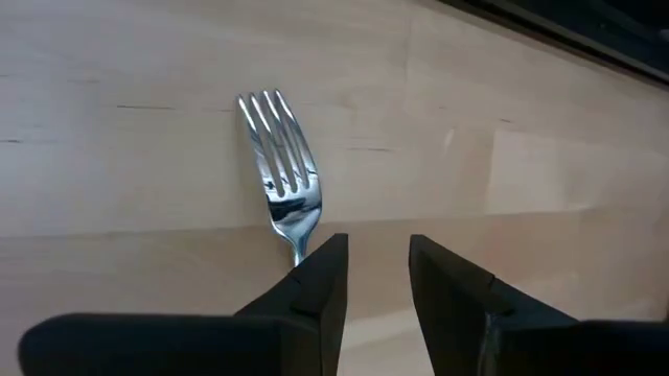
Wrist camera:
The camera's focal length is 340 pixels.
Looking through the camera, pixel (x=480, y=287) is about 0.069 meters away.
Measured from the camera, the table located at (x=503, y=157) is 0.192 meters away.
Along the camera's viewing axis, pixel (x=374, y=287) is 0.158 meters out.
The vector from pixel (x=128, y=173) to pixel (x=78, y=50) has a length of 0.035 meters.
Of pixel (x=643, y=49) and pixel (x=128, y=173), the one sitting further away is pixel (x=643, y=49).
